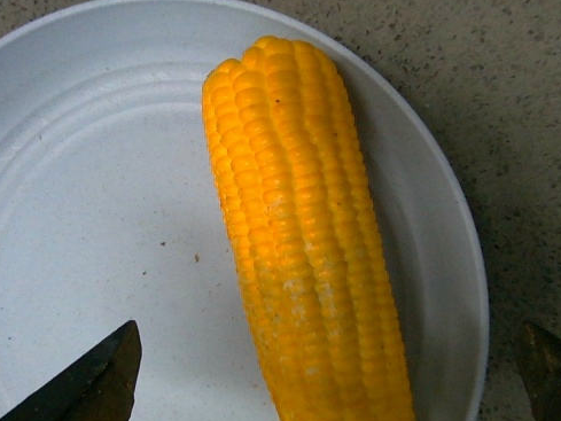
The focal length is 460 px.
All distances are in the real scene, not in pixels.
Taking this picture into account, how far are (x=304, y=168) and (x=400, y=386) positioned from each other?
69 mm

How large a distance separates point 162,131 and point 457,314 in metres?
0.125

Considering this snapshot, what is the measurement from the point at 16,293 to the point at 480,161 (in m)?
0.187

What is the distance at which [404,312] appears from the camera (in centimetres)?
16.0

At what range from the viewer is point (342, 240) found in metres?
0.126

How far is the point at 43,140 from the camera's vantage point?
0.177 meters

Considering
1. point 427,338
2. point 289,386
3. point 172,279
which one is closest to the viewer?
point 289,386

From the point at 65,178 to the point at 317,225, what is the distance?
109 millimetres

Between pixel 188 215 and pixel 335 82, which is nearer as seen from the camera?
pixel 335 82

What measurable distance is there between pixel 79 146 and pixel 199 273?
0.224ft

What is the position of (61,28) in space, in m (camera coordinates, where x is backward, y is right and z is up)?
(-0.160, -0.076, 0.063)

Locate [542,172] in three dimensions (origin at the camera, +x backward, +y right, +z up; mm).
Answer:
(-173, 100, 14)

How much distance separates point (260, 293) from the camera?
130 millimetres

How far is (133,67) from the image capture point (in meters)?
0.172

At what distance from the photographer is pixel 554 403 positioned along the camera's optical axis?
0.284 ft

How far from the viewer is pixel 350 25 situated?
183 millimetres

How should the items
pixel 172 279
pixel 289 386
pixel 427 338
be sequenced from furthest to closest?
pixel 172 279
pixel 427 338
pixel 289 386

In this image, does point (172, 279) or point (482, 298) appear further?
point (172, 279)

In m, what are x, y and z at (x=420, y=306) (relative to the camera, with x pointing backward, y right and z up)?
(-0.155, 0.048, -0.033)

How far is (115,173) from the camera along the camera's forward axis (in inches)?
7.01

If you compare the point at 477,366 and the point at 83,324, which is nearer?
the point at 477,366

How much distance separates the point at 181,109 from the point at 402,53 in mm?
88

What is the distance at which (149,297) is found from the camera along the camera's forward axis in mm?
173
